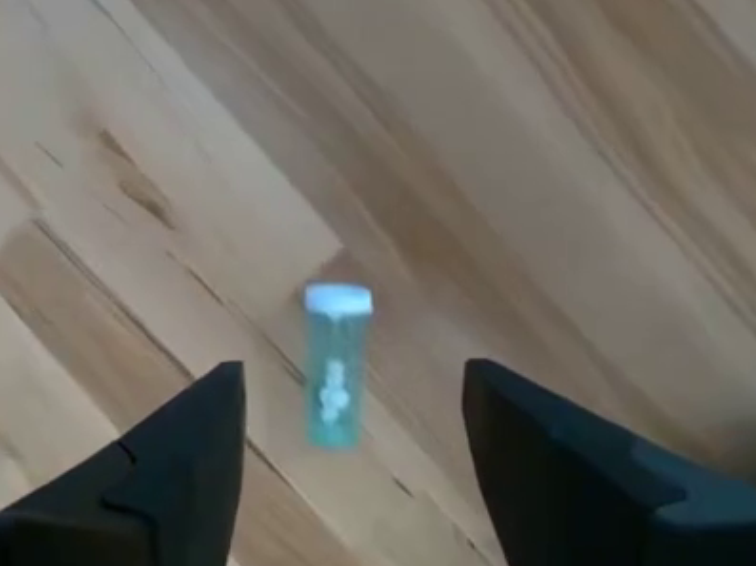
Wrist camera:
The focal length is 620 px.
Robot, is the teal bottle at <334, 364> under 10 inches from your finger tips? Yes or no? Yes.
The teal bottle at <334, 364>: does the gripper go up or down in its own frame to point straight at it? Down.
